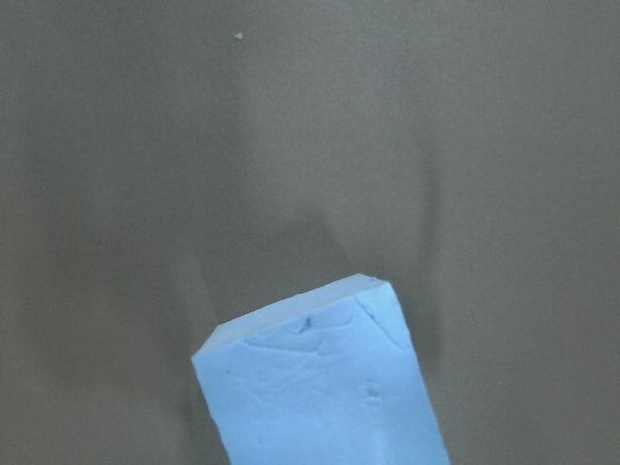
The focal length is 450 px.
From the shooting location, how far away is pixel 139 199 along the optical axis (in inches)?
7.26

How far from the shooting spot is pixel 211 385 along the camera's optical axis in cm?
12.7

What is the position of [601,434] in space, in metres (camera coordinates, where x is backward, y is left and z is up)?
(-0.192, -0.125, -0.086)

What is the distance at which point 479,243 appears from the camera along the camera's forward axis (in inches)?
7.49

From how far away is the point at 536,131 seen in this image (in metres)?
0.192

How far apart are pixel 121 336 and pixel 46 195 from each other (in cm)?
6.5

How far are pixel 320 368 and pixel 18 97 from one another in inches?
6.43

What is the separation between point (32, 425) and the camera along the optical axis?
18.2cm

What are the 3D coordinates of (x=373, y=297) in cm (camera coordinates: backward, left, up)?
(-13.0, -1.8, -1.8)

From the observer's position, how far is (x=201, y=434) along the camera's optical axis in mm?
185

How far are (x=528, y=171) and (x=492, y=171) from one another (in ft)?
0.051

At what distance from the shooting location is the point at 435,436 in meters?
0.130

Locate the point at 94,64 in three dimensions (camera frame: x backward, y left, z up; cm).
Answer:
(-18.4, 8.9, 7.0)

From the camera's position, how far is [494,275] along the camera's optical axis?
0.190 meters

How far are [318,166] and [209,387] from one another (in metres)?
0.099

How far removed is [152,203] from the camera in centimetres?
18.5

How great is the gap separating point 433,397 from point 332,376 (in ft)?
0.263

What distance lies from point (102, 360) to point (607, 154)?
0.230 meters
